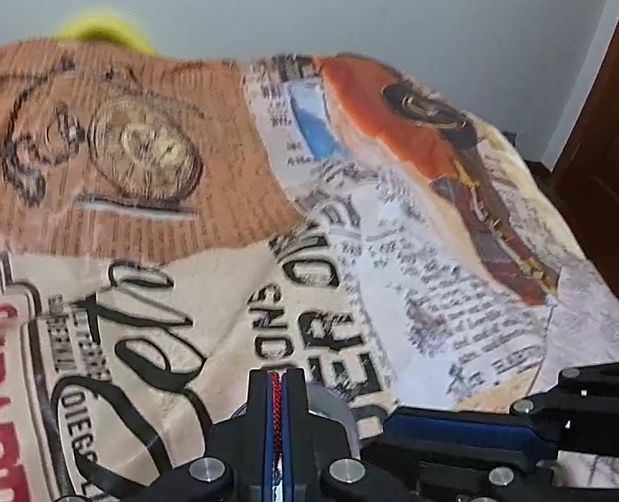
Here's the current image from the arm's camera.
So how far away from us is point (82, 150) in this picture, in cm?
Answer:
roughly 37.3 cm
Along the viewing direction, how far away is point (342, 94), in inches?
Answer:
roughly 25.5 in
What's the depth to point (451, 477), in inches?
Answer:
roughly 4.2 in
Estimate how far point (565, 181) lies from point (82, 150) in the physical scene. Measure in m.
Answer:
roughly 2.187 m
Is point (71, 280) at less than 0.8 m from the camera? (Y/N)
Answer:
Y
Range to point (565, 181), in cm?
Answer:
roughly 193.6 cm
